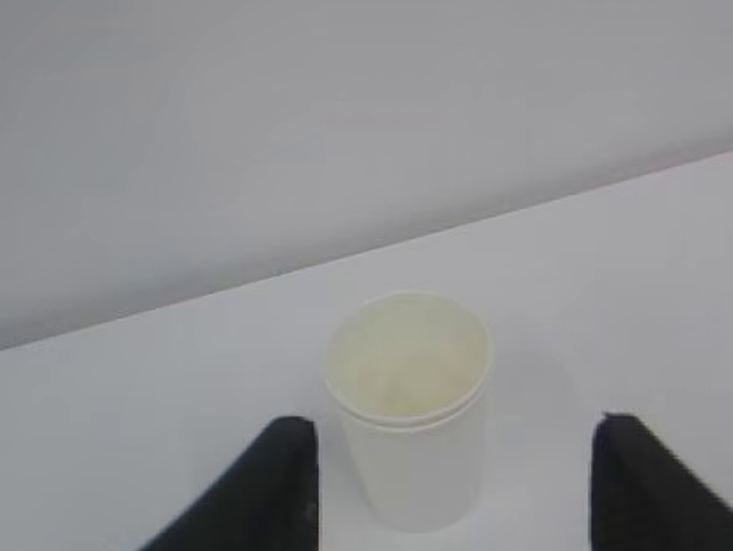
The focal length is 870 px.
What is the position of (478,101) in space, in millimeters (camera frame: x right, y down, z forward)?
(67, -104, 517)

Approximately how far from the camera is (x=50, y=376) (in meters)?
0.495

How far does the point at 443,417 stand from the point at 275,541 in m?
0.234

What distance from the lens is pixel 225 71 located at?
0.460 meters

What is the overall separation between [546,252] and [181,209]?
21.7cm

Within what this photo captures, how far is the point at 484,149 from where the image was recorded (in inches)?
21.37

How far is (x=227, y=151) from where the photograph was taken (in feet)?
1.624

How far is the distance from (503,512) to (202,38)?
0.272 metres

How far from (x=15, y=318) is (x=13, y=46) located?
0.177m

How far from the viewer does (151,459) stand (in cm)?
43.9

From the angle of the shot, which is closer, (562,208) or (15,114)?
(15,114)

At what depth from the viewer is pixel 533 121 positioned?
53.8 cm

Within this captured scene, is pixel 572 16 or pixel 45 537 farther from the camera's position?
pixel 572 16

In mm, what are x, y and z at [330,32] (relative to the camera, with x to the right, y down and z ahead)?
(-19, -128, 459)

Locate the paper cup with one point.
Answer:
(409, 410)

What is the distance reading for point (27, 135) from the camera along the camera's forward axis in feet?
1.496

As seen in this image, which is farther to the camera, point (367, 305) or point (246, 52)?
point (246, 52)

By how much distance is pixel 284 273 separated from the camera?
1.855ft
